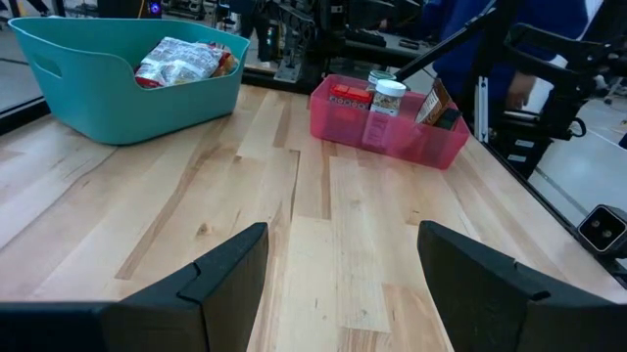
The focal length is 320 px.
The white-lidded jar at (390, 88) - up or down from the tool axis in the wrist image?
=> up
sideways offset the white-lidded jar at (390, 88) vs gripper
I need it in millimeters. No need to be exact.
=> right 98 mm
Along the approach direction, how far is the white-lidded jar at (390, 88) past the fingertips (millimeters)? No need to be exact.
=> around 391 mm
